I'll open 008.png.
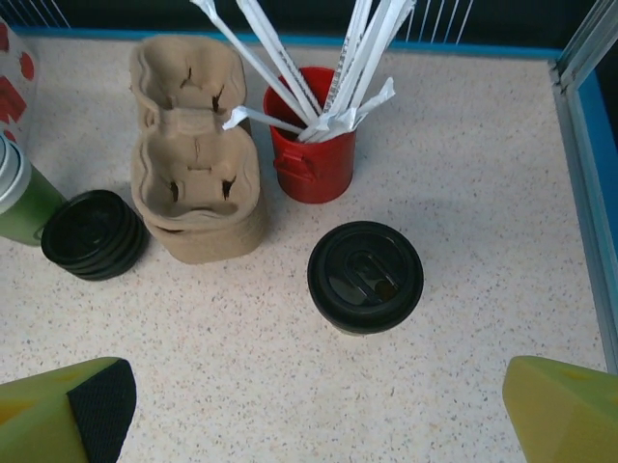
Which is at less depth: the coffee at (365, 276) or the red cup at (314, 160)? coffee
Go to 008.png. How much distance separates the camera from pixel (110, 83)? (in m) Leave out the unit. 0.539
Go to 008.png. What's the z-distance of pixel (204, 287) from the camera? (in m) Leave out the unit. 0.407
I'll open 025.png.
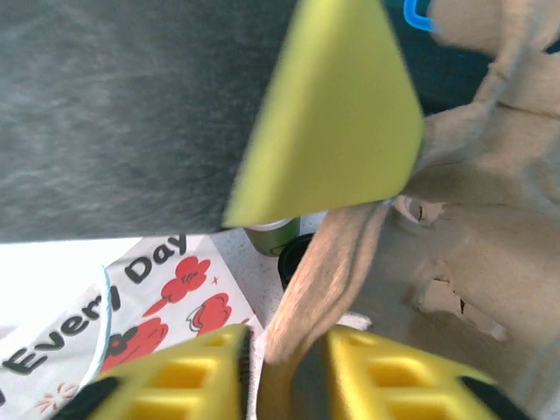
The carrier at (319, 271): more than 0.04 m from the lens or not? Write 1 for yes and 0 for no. 1
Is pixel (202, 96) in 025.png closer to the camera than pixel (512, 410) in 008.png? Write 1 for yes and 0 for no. 1
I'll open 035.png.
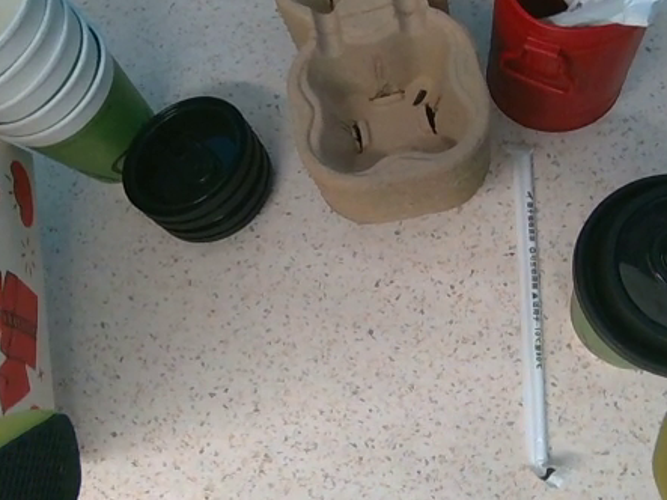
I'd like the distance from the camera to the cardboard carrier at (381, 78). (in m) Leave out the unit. 0.348
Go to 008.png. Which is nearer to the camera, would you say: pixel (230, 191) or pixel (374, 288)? pixel (374, 288)
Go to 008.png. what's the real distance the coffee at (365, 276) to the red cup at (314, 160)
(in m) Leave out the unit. 0.134
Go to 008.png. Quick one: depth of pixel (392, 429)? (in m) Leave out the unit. 0.344
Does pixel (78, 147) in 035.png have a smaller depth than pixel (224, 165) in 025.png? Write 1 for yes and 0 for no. 0
